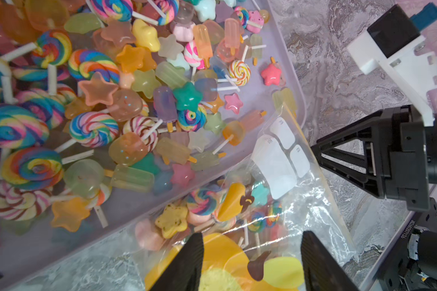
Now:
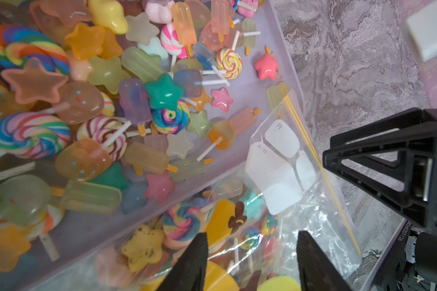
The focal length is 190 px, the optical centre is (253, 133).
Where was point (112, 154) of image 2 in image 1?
[147, 146]
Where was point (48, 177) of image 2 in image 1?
[102, 162]
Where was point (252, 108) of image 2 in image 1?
[259, 110]
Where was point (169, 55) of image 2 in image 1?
[190, 66]
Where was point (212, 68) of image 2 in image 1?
[225, 77]
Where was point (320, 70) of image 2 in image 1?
[321, 76]
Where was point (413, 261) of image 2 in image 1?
[416, 258]
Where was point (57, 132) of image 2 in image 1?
[110, 127]
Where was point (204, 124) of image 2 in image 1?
[218, 124]
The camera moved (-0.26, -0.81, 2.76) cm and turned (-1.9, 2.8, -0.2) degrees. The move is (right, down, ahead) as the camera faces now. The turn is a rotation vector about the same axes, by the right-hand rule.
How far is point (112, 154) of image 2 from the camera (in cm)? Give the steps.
In image 1: (147, 146)
Lens distortion: small
Without the rotation = (147, 146) rotated by (1.9, -2.8, 0.2) degrees = (135, 140)
Disparity in x = 135 - 112 = 23 px
Pixels from centre = 135 - 253 = -118 px
Depth = (focal length × move right - pixels from centre × move ahead) / disparity = (190 × (-0.26) - (-118) × 2.76) / 23 = (-49.4 - (-325.68)) / 23 = 276.28 / 23 = 12.0 cm
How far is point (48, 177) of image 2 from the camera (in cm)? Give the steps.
In image 1: (102, 162)
Lens distortion: small
Without the rotation = (102, 162) rotated by (1.9, -2.8, 0.2) degrees = (87, 156)
Disparity in x = 87 - 48 = 39 px
Pixels from centre = 87 - 253 = -166 px
Depth = (focal length × move right - pixels from centre × move ahead) / disparity = (190 × (-0.26) - (-166) × 2.76) / 39 = (-49.4 - (-458.16)) / 39 = 408.76 / 39 = 10.5 cm
